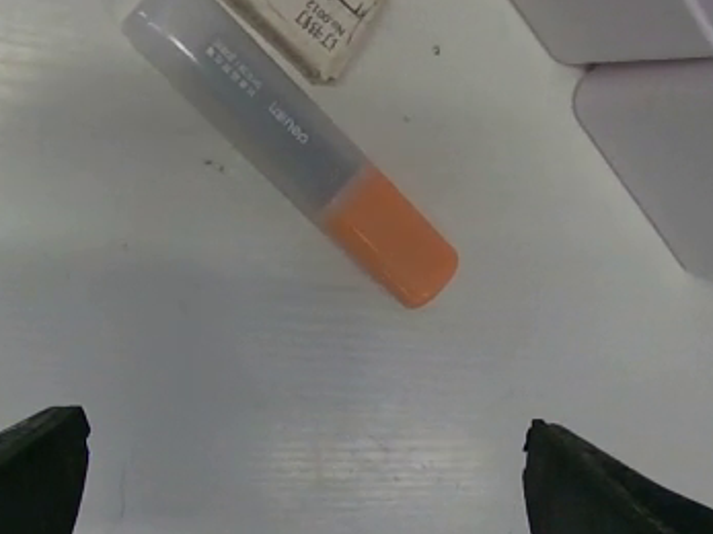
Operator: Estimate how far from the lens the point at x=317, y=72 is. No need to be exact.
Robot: ~23 cm
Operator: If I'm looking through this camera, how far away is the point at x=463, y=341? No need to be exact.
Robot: ~27 cm
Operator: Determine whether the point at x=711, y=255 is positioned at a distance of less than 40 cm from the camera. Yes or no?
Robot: Yes
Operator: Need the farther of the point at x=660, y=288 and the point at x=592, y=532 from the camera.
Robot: The point at x=660, y=288
